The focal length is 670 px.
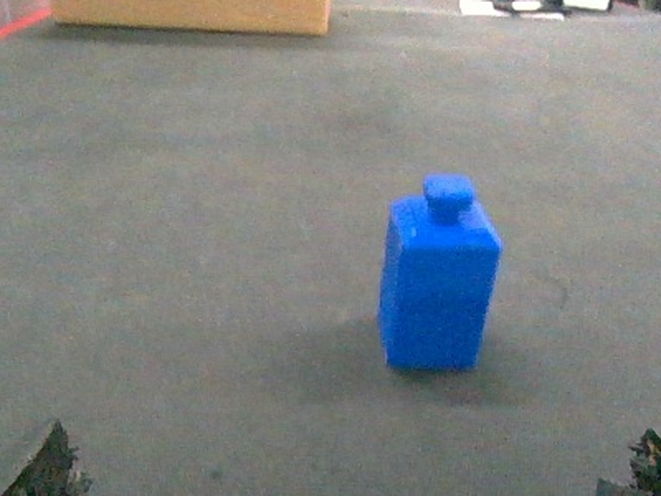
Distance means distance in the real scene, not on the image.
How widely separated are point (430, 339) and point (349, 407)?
5.4 centimetres

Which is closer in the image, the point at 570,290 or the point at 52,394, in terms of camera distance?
the point at 52,394

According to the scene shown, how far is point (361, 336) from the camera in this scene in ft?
1.178

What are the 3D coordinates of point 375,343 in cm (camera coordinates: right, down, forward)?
(2.4, 5.1, 35.5)

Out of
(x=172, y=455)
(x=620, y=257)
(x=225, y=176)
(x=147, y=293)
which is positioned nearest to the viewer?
(x=172, y=455)

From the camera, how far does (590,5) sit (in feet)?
5.362

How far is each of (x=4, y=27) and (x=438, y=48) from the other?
2.412 ft

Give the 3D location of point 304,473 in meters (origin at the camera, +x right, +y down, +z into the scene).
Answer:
(-0.011, 0.095, 0.274)

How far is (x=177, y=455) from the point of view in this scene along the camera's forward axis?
0.278 m

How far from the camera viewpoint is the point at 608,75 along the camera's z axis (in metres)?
0.990

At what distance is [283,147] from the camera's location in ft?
2.071

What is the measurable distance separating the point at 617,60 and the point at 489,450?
3.185 ft

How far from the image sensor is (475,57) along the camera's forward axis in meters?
1.059

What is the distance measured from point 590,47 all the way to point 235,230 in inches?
37.43

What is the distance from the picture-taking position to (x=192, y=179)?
552 mm

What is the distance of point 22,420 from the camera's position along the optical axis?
29.2 cm

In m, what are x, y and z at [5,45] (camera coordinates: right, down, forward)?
(-0.487, -0.304, 1.004)

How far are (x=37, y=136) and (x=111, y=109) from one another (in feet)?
0.356

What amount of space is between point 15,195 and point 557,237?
1.331 feet

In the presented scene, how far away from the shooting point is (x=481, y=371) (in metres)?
0.337

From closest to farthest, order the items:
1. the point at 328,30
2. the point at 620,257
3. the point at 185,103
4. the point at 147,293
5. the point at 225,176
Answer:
the point at 147,293 → the point at 620,257 → the point at 225,176 → the point at 185,103 → the point at 328,30

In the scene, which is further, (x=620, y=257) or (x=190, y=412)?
(x=620, y=257)

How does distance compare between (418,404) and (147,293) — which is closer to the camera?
(418,404)
